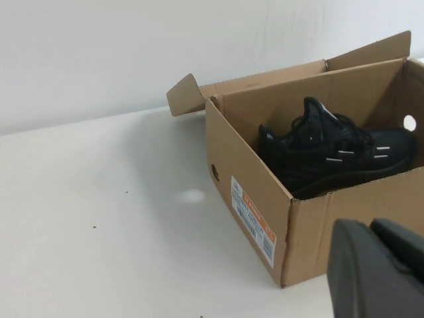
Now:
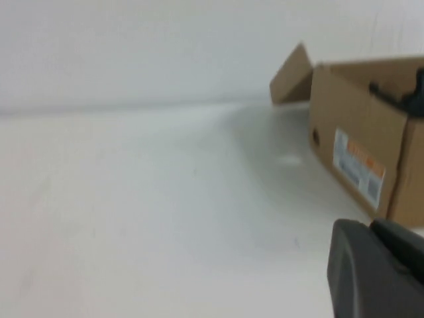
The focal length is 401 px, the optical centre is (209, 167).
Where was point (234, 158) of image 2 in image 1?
[135, 200]
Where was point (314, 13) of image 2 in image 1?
[203, 17]
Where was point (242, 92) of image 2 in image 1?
[139, 101]
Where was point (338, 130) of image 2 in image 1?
[233, 178]
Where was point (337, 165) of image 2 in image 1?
[235, 208]
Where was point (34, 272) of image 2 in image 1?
out of view
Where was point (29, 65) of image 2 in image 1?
out of view
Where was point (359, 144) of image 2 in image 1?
[252, 201]
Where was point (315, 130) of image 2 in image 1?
[212, 165]
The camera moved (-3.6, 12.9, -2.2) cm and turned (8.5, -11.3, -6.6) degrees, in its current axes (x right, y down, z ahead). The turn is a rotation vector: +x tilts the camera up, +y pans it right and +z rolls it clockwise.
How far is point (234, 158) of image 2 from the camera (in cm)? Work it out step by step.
Same point in image 1: (135, 200)
Lens distortion: small
Without the rotation = (135, 200) rotated by (-8.5, 11.3, 6.6) degrees = (207, 256)
Parallax in y = 256 − 158 = 98 px
Pixels from centre = 256 − 167 = 89 px
Depth = (focal length × move down − pixels from centre × move ahead) ÷ parallax = (401 × 12.9 − 89 × (-2.2)) ÷ 98 = (5172.9 − (-195.8)) ÷ 98 = 5368.7 ÷ 98 = 54.8 cm
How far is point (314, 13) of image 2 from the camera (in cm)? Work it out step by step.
Same point in image 1: (203, 17)
Lens distortion: small
Without the rotation = (203, 17) rotated by (-8.5, 11.3, 6.6) degrees = (295, 84)
Parallax in y = 84 − 13 = 71 px
Pixels from centre = 84 − 167 = -83 px
Depth = (focal length × move down − pixels from centre × move ahead) ÷ parallax = (401 × 12.9 − (-83) × (-2.2)) ÷ 71 = (5172.9 − 182.6) ÷ 71 = 4990.3 ÷ 71 = 70.3 cm
